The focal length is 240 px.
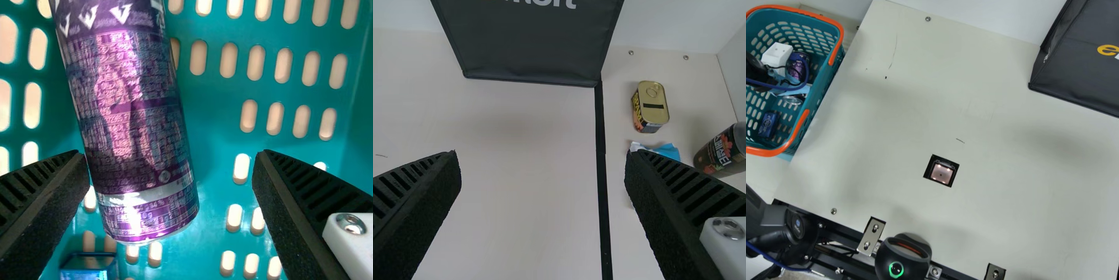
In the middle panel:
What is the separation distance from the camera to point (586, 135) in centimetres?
48.6

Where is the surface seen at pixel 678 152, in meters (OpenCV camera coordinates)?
(0.218, 0.022, 0.441)

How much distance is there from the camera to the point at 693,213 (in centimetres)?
7.2

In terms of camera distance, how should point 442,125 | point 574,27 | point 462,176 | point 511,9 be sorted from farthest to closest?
1. point 442,125
2. point 462,176
3. point 574,27
4. point 511,9

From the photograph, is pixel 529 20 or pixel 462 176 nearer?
pixel 529 20

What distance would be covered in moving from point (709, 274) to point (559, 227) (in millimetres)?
375

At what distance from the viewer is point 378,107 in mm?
481

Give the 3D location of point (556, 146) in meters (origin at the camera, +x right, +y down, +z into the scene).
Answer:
(-0.006, 0.013, 0.471)

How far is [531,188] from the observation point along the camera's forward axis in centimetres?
43.4

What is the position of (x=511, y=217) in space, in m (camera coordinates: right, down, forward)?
(-0.082, 0.133, 0.410)

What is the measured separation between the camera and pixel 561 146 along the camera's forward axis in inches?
18.56

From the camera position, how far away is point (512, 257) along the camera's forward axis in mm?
385

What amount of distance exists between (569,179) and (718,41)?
49.1 cm

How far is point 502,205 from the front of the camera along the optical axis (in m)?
0.418

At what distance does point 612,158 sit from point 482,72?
0.324 m

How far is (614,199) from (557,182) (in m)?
0.108

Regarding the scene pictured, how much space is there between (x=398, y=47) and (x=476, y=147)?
319 millimetres

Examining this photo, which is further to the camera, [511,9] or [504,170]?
[504,170]

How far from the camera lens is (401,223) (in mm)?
70

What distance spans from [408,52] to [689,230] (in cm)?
64.5

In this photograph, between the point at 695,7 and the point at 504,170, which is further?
the point at 695,7

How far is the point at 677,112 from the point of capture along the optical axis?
0.524 metres

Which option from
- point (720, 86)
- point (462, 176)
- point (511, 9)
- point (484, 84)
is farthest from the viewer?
point (720, 86)
